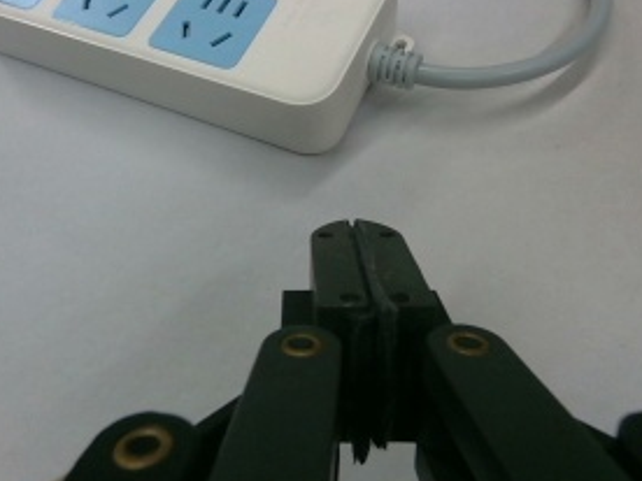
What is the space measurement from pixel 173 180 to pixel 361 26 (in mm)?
83

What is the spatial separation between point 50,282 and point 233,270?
0.205 feet

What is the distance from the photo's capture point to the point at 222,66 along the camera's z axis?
15.9 cm

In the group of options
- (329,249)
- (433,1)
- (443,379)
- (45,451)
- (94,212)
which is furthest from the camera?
(433,1)

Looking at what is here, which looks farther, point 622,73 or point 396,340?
point 622,73

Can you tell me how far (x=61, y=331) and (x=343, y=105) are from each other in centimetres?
11.6

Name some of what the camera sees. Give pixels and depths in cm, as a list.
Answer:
- white power strip (177, 38): 16.5 cm

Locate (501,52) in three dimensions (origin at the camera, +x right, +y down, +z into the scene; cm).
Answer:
(6.9, -7.2, 19.2)

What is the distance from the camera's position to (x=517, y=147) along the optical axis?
175mm

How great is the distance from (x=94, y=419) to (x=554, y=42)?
20.7 cm

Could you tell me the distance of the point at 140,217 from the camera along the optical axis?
0.174 meters

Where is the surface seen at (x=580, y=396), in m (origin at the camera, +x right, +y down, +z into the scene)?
(0.072, 0.043, 0.142)

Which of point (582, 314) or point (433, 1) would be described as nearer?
point (582, 314)

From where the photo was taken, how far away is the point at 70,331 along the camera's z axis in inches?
6.28

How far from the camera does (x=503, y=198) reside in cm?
16.7

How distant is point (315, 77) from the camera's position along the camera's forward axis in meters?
0.155

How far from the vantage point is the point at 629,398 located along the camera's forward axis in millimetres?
141

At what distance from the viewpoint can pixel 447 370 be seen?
6.7 centimetres
